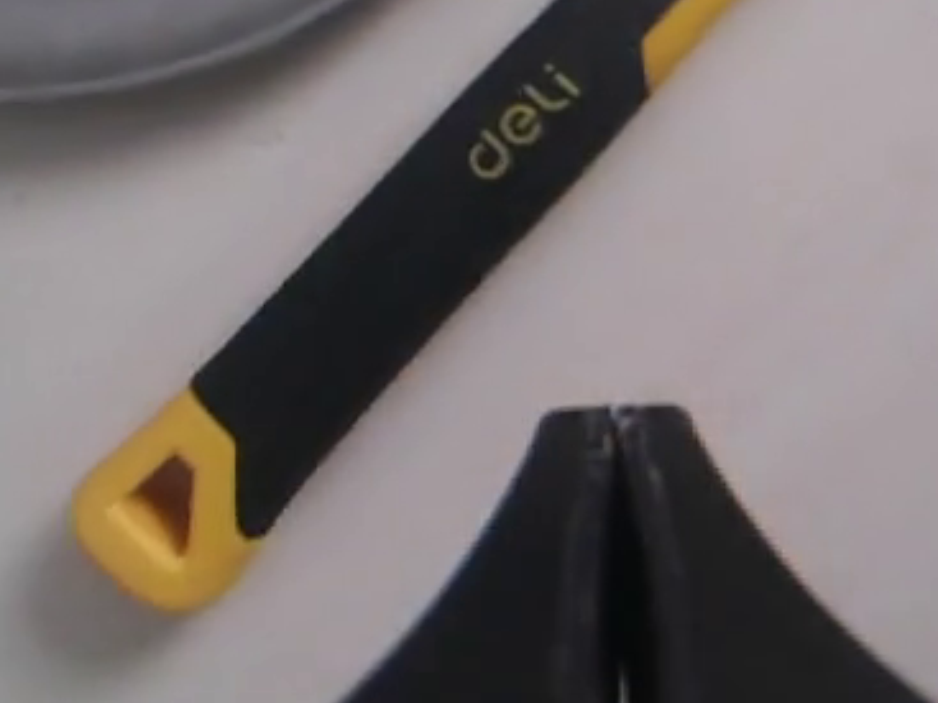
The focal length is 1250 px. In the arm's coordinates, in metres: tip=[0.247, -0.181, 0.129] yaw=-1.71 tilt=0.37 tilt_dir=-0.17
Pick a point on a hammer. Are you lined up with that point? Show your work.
Hammer: at (175, 515)
Where the gripper would land: (597, 320)
Offset right in the image ≈ -0.084 m
Offset up in the image ≈ -0.036 m
Image right, in the arm's axes = (cos(yaw), sin(yaw)) = (cos(-1.71), sin(-1.71)) = (-0.139, -0.990)
Image up, in the arm's axes = (-sin(yaw), cos(yaw)) = (0.990, -0.139)
Move = offset right × image right + offset up × image up = -0.084 × (-0.139, -0.990) + (-0.036) × (0.990, -0.139) = (-0.024, 0.088) m
Target = tip + move = (0.247, -0.181) + (-0.024, 0.088) = (0.223, -0.093) m
Length of the move = √((-0.024)² + 0.088²) = 0.091 m
Lined up (within 0.02 m)? 0.091 ≥ 0.02, so no
